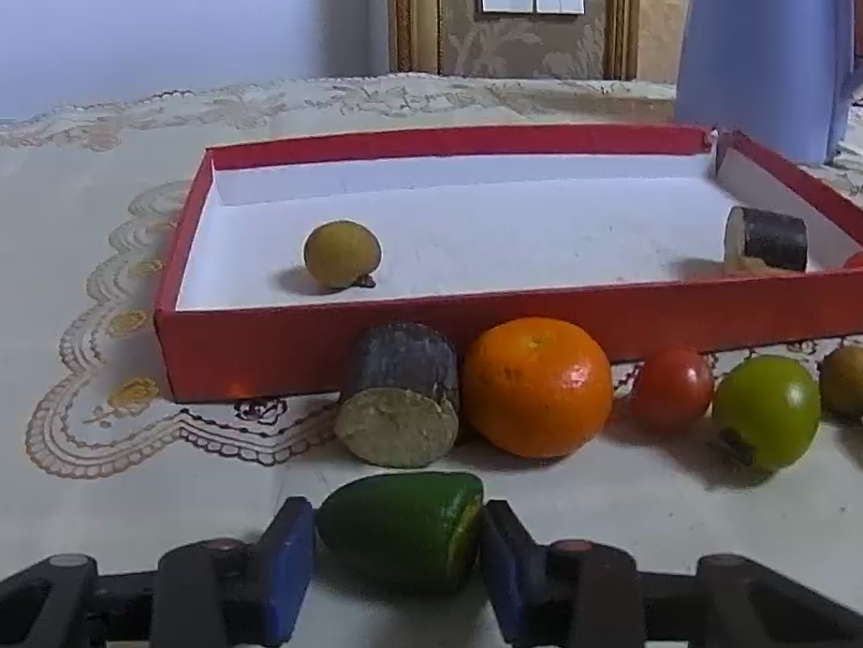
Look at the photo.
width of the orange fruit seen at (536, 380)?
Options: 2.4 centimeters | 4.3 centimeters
4.3 centimeters

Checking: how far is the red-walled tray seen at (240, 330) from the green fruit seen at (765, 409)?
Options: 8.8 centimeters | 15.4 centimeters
15.4 centimeters

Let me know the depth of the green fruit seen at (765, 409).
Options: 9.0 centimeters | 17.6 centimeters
17.6 centimeters

